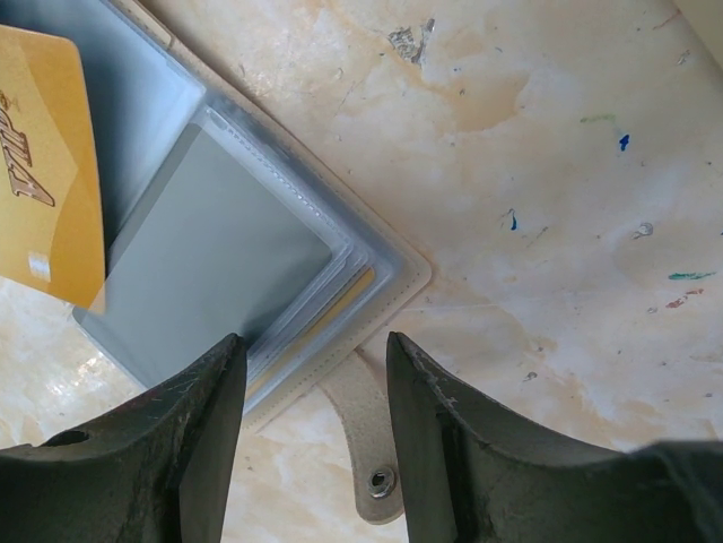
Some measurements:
Is the gold credit card located at (20, 147) on the gripper's right or left side?
[A] right [B] left

B

How far does the TCP still need to travel forward to reach the level of the gold credit card located at (20, 147)? No need to be exact.

4 centimetres

